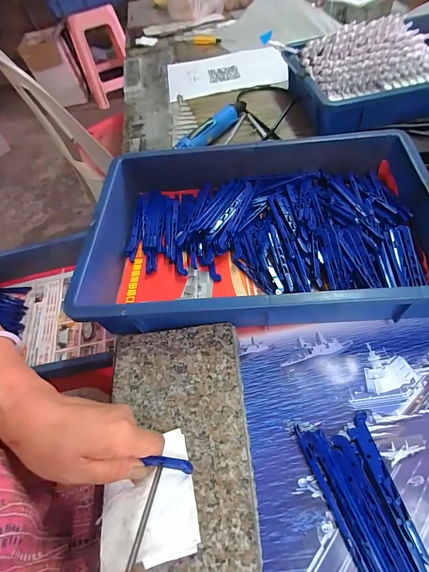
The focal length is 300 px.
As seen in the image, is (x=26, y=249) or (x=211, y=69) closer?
(x=26, y=249)

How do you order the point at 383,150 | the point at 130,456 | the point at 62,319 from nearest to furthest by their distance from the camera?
1. the point at 130,456
2. the point at 383,150
3. the point at 62,319

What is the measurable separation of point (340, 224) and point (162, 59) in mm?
833

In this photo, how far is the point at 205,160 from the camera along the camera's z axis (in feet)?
1.588

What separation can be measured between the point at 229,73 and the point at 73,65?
1.970 m

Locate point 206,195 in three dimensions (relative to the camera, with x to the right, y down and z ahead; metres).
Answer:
(-0.010, -0.139, 0.489)

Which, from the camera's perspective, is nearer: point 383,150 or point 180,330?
point 180,330

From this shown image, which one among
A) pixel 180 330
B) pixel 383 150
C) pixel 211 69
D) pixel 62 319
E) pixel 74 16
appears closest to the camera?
pixel 180 330

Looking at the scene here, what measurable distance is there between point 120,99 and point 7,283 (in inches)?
83.02

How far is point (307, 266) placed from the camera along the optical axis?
38.7 centimetres

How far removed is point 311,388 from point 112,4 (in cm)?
259.3

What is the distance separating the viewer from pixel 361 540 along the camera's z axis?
8.81 inches

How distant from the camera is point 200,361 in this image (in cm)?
32.3

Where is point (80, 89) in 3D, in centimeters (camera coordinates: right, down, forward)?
(-91.3, -134.9, 229.9)

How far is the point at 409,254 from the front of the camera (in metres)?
0.363

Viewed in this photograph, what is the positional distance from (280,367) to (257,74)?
29.47 inches

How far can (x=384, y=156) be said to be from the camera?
0.457 m

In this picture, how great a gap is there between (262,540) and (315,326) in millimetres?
220

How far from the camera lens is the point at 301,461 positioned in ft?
0.888

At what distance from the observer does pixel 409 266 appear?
0.359 metres

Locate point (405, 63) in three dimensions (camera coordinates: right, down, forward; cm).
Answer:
(37.2, -42.6, 58.9)

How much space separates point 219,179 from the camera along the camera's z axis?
51.5 cm

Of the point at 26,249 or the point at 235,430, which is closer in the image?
the point at 235,430
